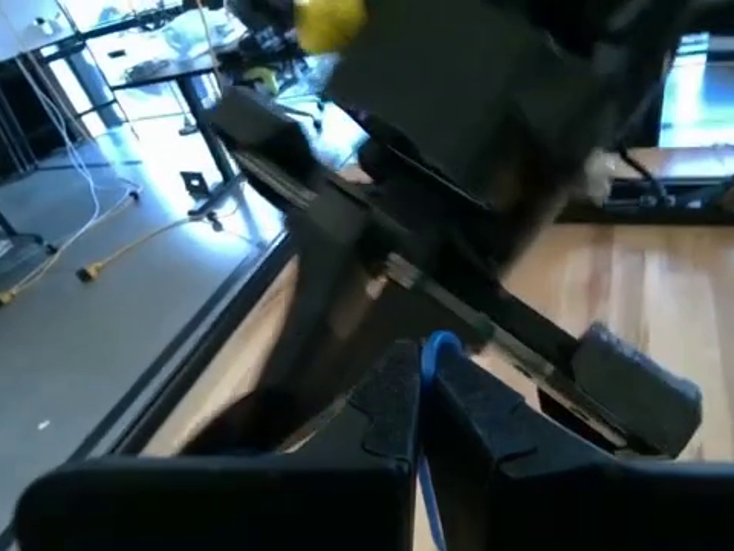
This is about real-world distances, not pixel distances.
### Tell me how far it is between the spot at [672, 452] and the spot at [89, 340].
8.1 ft

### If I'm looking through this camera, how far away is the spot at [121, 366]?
6.5 ft

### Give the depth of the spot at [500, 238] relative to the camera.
0.5 ft

